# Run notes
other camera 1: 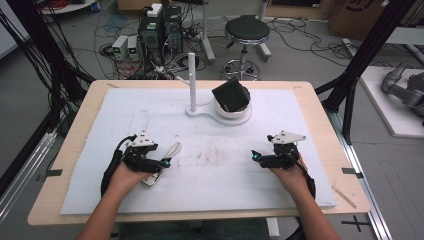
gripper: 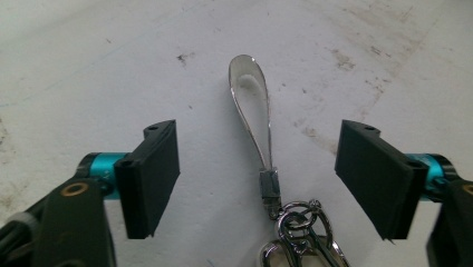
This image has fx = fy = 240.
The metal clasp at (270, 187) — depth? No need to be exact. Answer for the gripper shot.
Roughly 11 cm.
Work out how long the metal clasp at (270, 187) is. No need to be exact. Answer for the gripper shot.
2 cm end to end.
